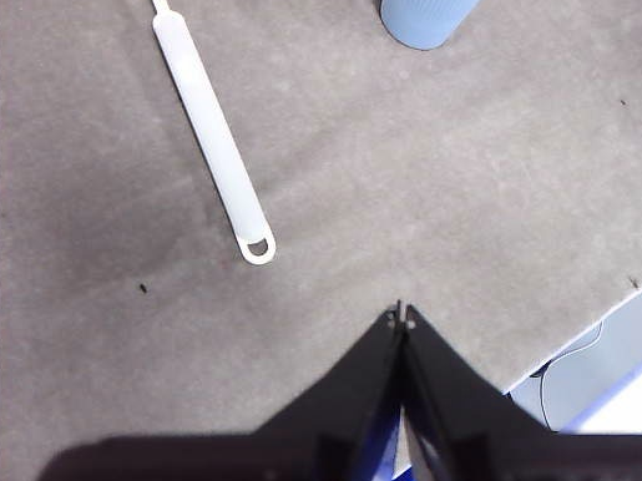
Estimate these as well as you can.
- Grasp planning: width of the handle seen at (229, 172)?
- 1.9 cm
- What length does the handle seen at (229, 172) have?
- 16.7 cm
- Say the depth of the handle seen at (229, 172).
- 32.9 cm
